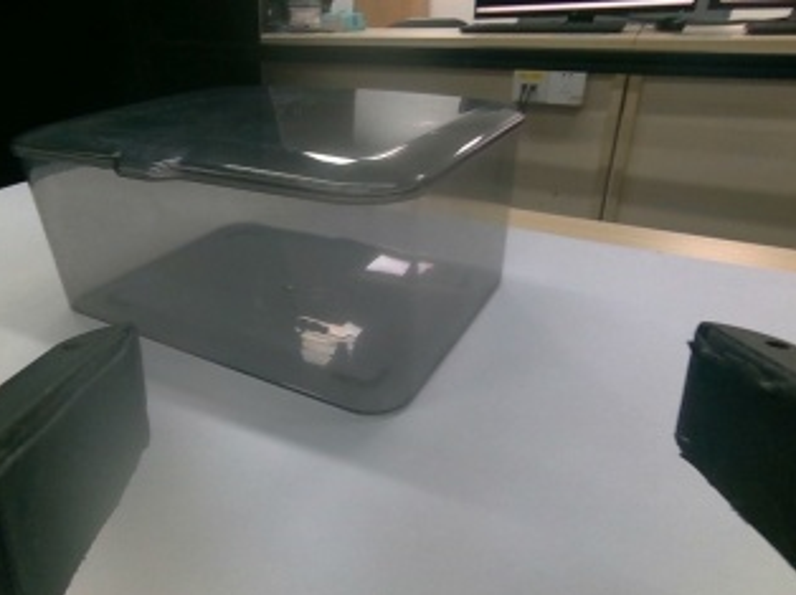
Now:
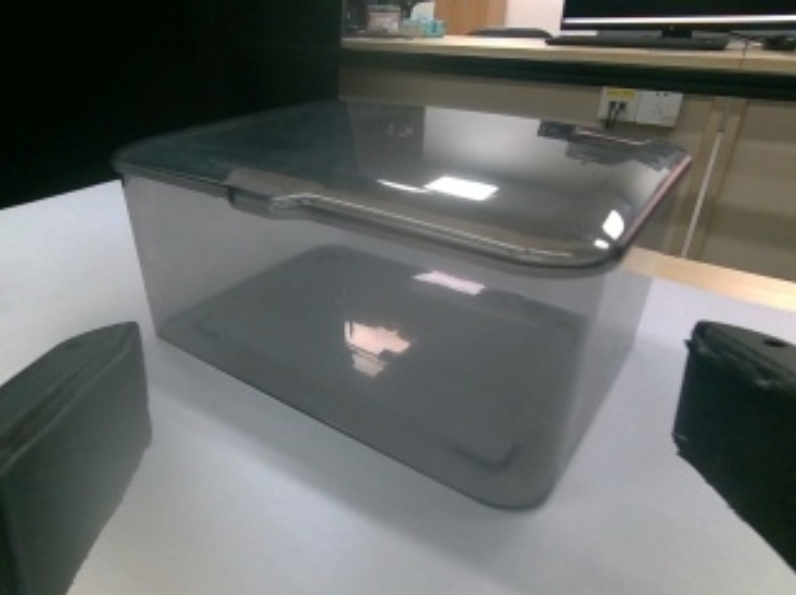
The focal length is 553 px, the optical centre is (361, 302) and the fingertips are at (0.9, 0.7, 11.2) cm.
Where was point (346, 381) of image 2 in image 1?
[248, 332]
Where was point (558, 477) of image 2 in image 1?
[421, 386]
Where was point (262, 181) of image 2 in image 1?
[143, 151]
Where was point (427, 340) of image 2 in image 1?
[318, 291]
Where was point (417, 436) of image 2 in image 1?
[305, 368]
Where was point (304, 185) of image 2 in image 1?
[179, 151]
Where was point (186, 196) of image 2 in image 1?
[81, 172]
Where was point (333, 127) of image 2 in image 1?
[221, 106]
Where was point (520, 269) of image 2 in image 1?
[352, 202]
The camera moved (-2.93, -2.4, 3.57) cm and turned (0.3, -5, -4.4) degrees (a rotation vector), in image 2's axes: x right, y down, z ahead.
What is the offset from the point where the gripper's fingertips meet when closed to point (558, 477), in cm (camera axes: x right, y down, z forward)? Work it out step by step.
In image 1: (421, 386)
Lens distortion: small
Corrected for the turn = (421, 386) rotated by (-0.3, 5, 4.4) degrees = (464, 396)
Parallax in x = 464 − 558 = -94 px
Pixels from centre = 464 − 361 = 103 px
Depth = (focal length × move right − pixels from centre × move ahead) ÷ parallax = (553 × (-2.93) − 103 × 3.57) ÷ (-94) = (-1620.29 − 367.71) ÷ (-94) = -1988 ÷ (-94) = 21.1 cm
Right of the camera = (x − centre x) × depth ÷ focal length = (558 − 361) × 21.1 ÷ 553 = 7.5 cm
Down from the camera = (y − centre y) × depth ÷ focal length = (477 − 302) × 21.1 ÷ 553 = 6.7 cm
Offset = (right, down, depth) − fingertips = (7.5, 6.7, 21.1) − (0.9, 0.7, 11.2) = (6.6, 6.0, 9.9) cm
If I closed now, would that point be between the fingertips? no
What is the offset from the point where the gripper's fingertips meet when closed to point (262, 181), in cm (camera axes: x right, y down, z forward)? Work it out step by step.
In image 1: (143, 151)
Lens distortion: small
Corrected for the turn = (143, 151) rotated by (-0.3, 5, 4.4) degrees = (209, 144)
Parallax in x = 209 − 262 = -53 px
Pixels from centre = 209 − 361 = -152 px
Depth = (focal length × move right − pixels from centre × move ahead) ÷ parallax = (553 × (-2.93) − (-152) × 3.57) ÷ (-53) = (-1620.29 − (-542.64)) ÷ (-53) = -1077.65 ÷ (-53) = 20.3 cm
Right of the camera = (x − centre x) × depth ÷ focal length = (262 − 361) × 20.3 ÷ 553 = -3.6 cm
Down from the camera = (y − centre y) × depth ÷ focal length = (181 − 302) × 20.3 ÷ 553 = -4.4 cm
Offset = (right, down, depth) − fingertips = (-3.6, -4.4, 20.3) − (0.9, 0.7, 11.2) = (-4.5, -5.1, 9.1) cm
If I closed now, would that point be between the fingertips? no
